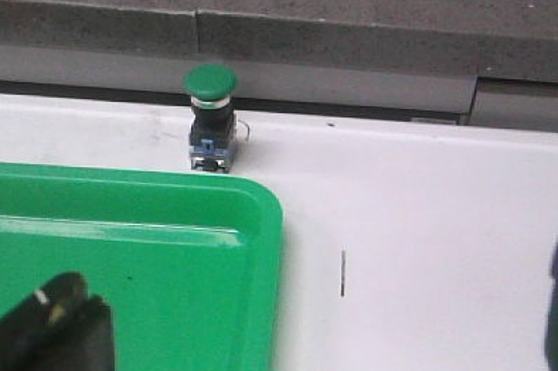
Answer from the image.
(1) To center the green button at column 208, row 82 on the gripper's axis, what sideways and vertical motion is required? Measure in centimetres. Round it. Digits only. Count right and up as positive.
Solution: -8, -7
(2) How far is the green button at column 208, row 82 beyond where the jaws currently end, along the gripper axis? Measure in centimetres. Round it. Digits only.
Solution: 38
